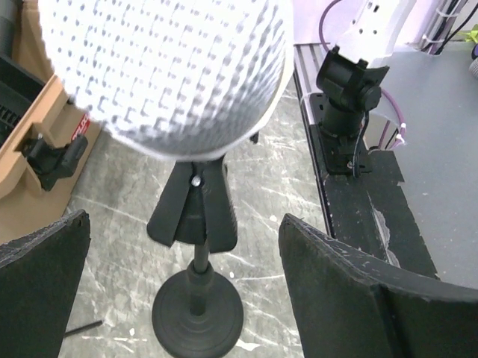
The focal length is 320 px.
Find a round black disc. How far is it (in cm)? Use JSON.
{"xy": [194, 337], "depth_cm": 36.9}
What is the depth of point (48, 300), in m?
0.108
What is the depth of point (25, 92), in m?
0.551
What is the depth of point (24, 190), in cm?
38.4
